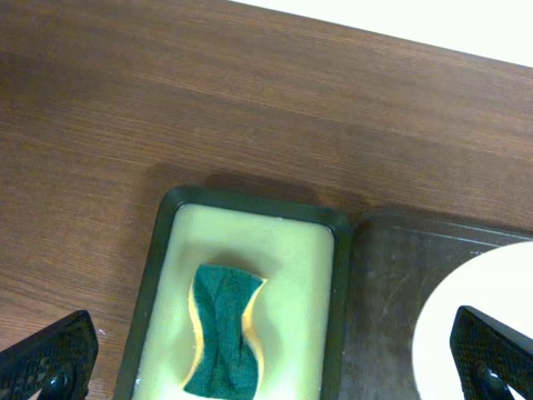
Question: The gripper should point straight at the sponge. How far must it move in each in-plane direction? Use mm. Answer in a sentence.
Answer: Before approaching the sponge, the arm must first move 43 mm to the left and 201 mm down.

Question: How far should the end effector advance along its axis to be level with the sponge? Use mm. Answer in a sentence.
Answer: Ignoring sideways offset, the sponge is ahead of the fingertips along the tool axis by 151 mm.

